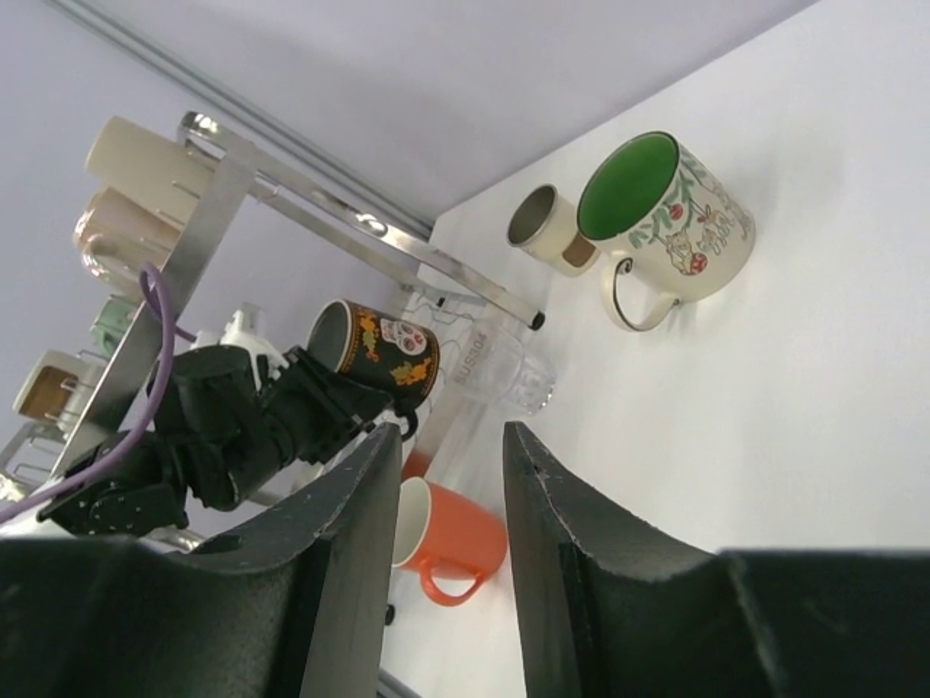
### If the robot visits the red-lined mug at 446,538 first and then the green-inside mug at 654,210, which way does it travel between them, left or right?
Right

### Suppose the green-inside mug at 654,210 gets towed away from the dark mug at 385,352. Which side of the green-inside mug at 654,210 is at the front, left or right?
Right

